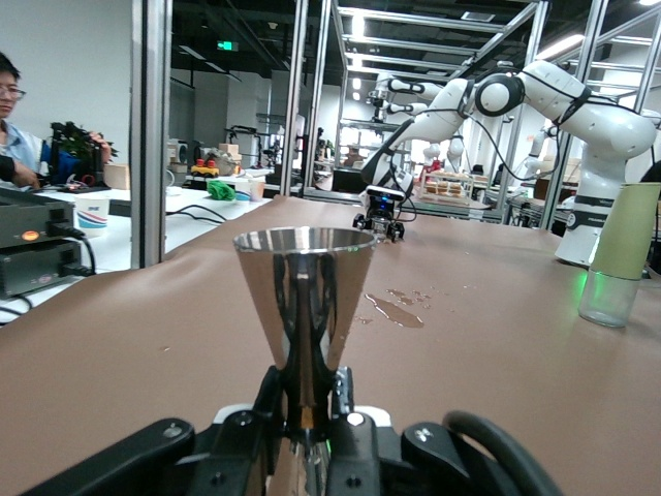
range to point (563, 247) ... 1130 millimetres
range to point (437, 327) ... 577 millimetres
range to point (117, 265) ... 709 millimetres
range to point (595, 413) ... 405 millimetres
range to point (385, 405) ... 380 millimetres
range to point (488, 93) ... 1010 millimetres
